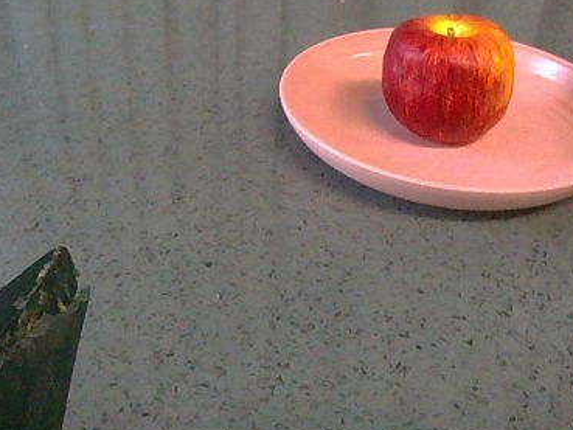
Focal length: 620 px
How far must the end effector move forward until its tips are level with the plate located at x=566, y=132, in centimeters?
Something like 22.7 cm.
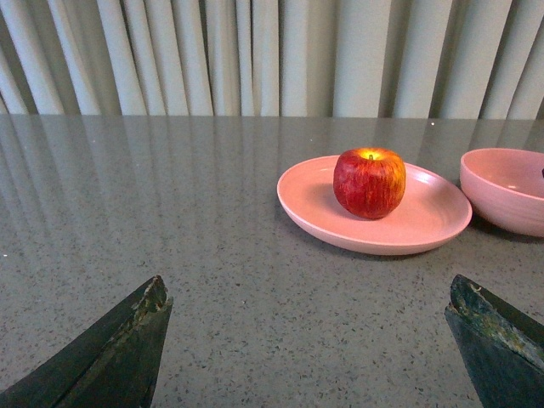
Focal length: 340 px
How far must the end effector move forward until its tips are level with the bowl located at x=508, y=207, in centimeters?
Something like 18.4 cm.
